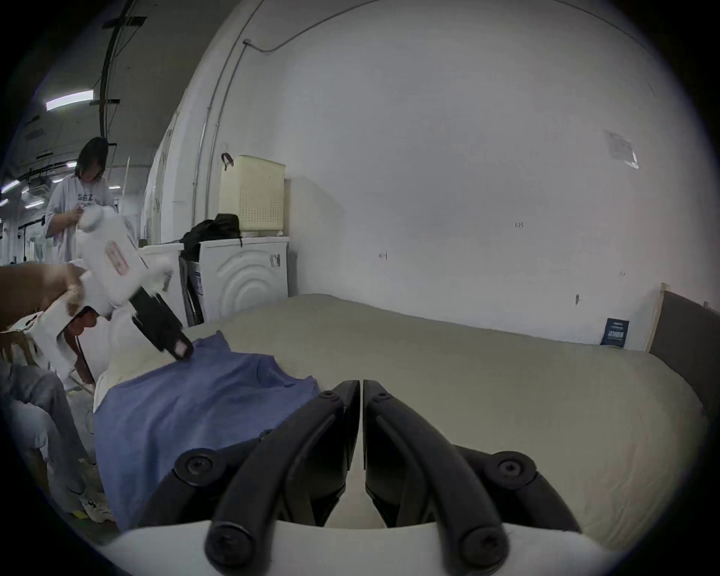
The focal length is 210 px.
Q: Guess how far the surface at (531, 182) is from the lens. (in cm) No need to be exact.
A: 64
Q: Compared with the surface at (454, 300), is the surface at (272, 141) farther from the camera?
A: yes
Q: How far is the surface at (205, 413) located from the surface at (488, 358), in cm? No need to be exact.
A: 75
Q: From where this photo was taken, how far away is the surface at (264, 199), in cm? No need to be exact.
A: 113
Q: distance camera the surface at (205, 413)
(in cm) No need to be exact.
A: 30
